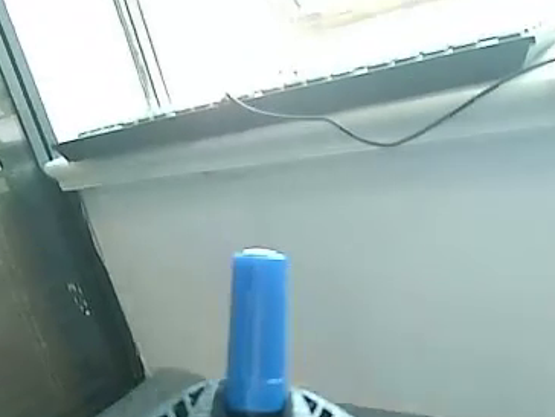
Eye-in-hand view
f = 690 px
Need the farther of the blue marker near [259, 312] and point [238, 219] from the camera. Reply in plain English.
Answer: Of the blue marker near [259, 312] and point [238, 219], the one sitting further away is point [238, 219].
